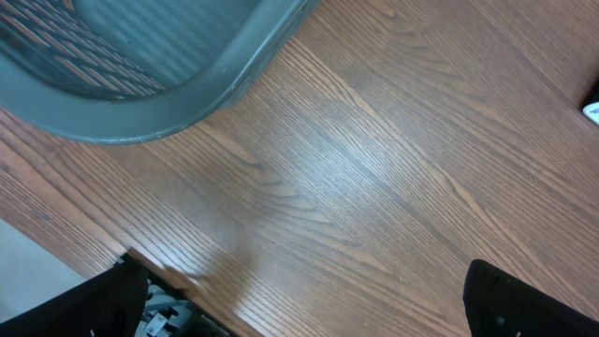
How do I reposition the tool tip sideways and up or down so it's aimed at the grey basket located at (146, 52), in metres? Tell me briefly.
You'd go 0.199 meters to the left and 0.036 meters up.
What is the depth value of the grey basket, in metres? Tell me briefly.
About 0.388 meters from the camera.
